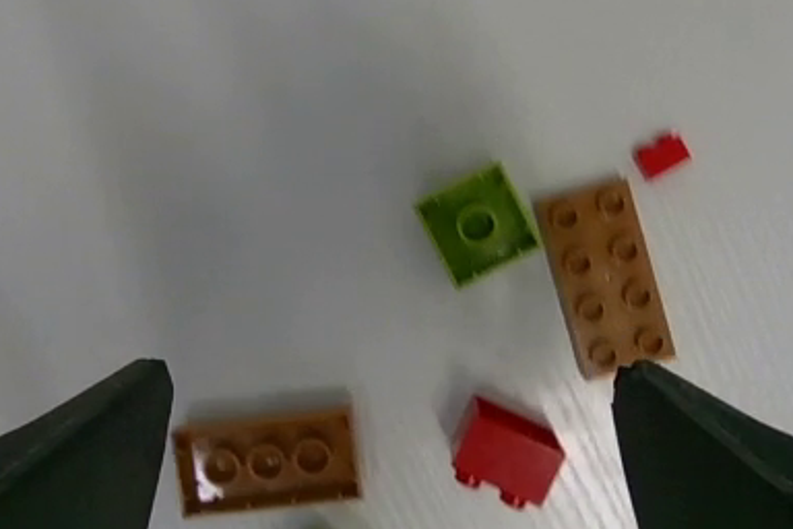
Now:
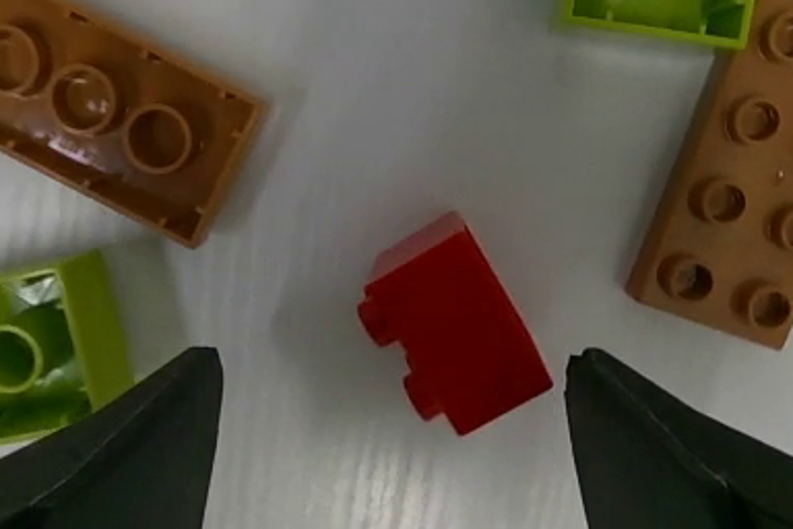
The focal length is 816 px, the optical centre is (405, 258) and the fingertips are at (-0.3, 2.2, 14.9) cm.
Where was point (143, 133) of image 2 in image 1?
[304, 459]
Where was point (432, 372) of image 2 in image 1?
[509, 484]
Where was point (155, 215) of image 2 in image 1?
[335, 494]
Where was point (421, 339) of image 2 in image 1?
[492, 470]
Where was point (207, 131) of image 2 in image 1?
[333, 440]
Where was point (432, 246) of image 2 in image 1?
[471, 419]
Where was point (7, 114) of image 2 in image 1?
[237, 491]
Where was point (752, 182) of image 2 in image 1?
[599, 288]
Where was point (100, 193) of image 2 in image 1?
[302, 500]
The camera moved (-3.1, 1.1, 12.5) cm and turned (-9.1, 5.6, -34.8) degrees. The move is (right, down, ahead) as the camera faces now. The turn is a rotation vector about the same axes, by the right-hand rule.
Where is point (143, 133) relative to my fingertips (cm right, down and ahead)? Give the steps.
In image 1: (304, 459)
Lens distortion: small
Corrected for the turn = (304, 459) rotated by (9.1, -5.6, 34.8) degrees = (169, 220)
Parallax in y = 220 - 133 = 87 px
Pixels from centre = 220 - 258 = -38 px
Depth = (focal length * move down - pixels from centre * move ahead) / parallax = (816 * 1.1 - (-38) * 12.5) / 87 = (897.6 - (-475)) / 87 = 1372.6 / 87 = 15.8 cm
Right of the camera = (x - centre x) * depth / focal length = (143 - 405) * 15.8 / 816 = -5.1 cm
Down from the camera = (y - centre y) * depth / focal length = (133 - 258) * 15.8 / 816 = -2.4 cm
Offset = (right, down, depth) - fingertips = (-5.1, -2.4, 15.8) - (-0.3, 2.2, 14.9) = (-4.8, -4.6, 0.9) cm
If I closed now, would that point be between the fingertips? no
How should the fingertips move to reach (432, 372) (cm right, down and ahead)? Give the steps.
In image 1: (509, 484)
Lens distortion: small
Corrected for the turn = (509, 484) rotated by (9.1, -5.6, 34.8) degrees = (326, 352)
Parallax in x = 326 - 432 = -106 px
Pixels from centre = 326 - 405 = -79 px
Depth = (focal length * move right - pixels from centre * move ahead) / parallax = (816 * (-3.1) - (-79) * 12.5) / (-106) = (-2529.6 - (-987.5)) / (-106) = -1542.1 / (-106) = 14.5 cm
Right of the camera = (x - centre x) * depth / focal length = (432 - 405) * 14.5 / 816 = 0.5 cm
Down from the camera = (y - centre y) * depth / focal length = (372 - 258) * 14.5 / 816 = 2.0 cm
Offset = (right, down, depth) - fingertips = (0.5, 2.0, 14.5) - (-0.3, 2.2, 14.9) = (0.8, -0.2, -0.4) cm
If I closed now, would that point be between the fingertips? yes
